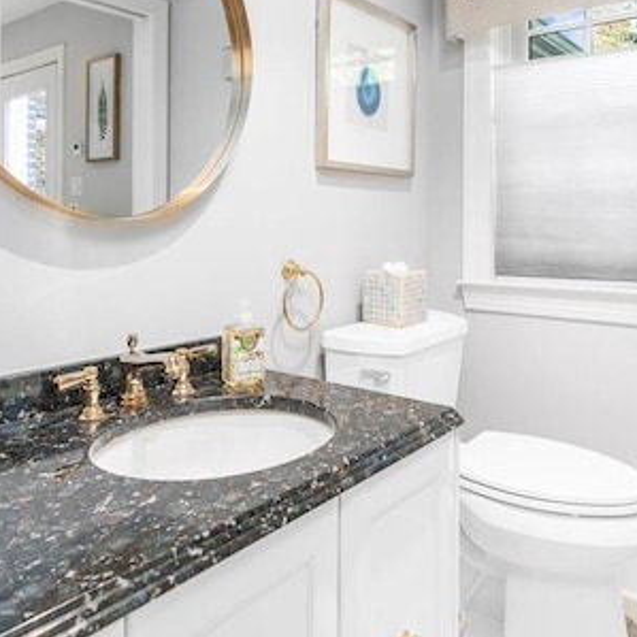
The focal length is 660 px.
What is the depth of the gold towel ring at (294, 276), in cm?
179.2
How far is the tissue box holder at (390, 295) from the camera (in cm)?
196.4
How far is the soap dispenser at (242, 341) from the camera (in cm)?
140.7
